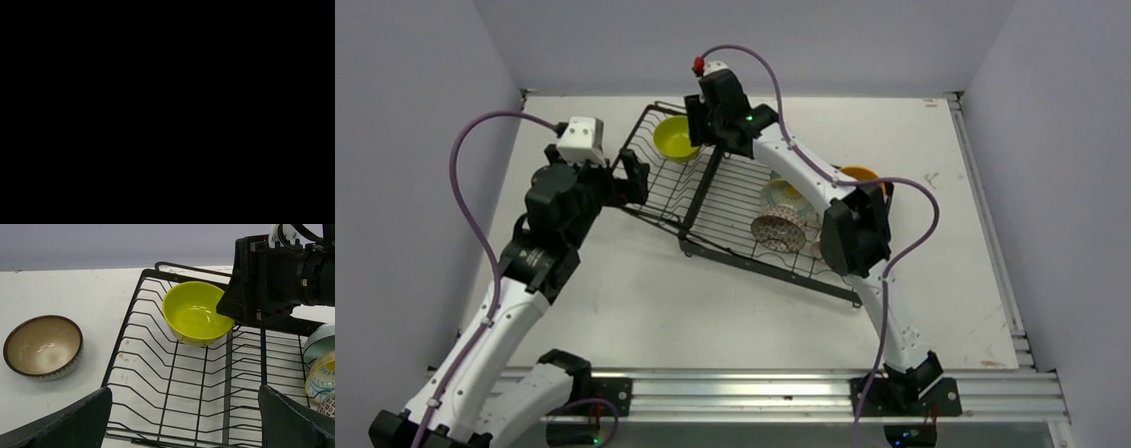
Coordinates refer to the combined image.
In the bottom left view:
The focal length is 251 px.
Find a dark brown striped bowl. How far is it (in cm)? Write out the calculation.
Position in the image: (43, 346)
Endpoints: (7, 337), (80, 355)
Size in pixels = √((80 - 7)² + (355 - 337)²) = 75 px
Real size ≈ 11.5 cm
Depth = focal length × real size / size in pixels = 251 × 11.5 / 75 = 38.5 cm
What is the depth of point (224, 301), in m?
0.35
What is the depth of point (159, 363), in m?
0.46
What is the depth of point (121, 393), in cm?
42.4
